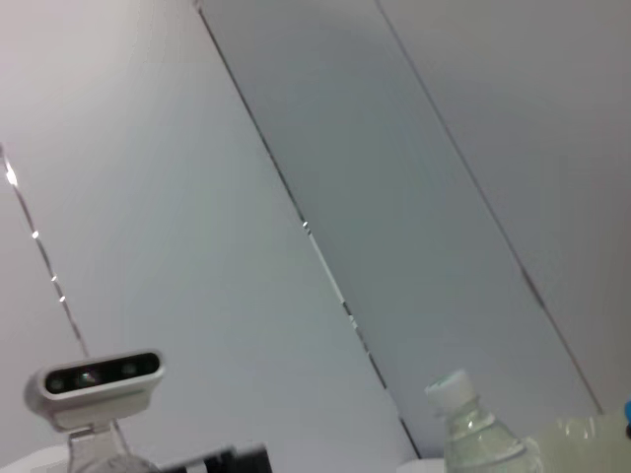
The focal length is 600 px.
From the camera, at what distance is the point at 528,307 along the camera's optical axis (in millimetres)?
682

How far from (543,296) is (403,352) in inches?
12.15

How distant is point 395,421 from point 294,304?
0.835 ft

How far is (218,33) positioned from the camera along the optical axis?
1.061m

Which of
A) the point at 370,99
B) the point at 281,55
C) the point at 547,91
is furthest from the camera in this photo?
the point at 281,55

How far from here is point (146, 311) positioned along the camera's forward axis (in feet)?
2.909

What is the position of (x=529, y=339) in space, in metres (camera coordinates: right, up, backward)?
(0.241, -0.118, -0.696)

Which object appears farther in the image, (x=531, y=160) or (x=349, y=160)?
(x=349, y=160)

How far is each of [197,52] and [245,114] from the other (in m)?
0.138

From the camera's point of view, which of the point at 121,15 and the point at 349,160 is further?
the point at 121,15

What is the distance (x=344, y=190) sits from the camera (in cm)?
90.5

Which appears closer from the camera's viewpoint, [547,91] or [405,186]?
[547,91]

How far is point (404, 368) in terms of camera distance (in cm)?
93.3

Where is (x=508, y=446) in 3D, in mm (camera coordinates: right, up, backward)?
(122, -138, -396)

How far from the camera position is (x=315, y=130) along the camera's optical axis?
3.006 ft

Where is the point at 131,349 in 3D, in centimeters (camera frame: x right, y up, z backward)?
(-27.2, -16.0, -86.0)

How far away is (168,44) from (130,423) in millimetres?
628

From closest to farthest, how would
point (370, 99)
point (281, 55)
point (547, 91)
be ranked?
1. point (547, 91)
2. point (370, 99)
3. point (281, 55)

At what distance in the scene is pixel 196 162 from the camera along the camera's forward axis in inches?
39.14

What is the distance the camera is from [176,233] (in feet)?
3.093

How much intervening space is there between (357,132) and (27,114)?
0.500 m

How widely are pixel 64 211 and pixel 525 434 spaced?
27.83 inches

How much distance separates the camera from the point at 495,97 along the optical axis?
0.622 m
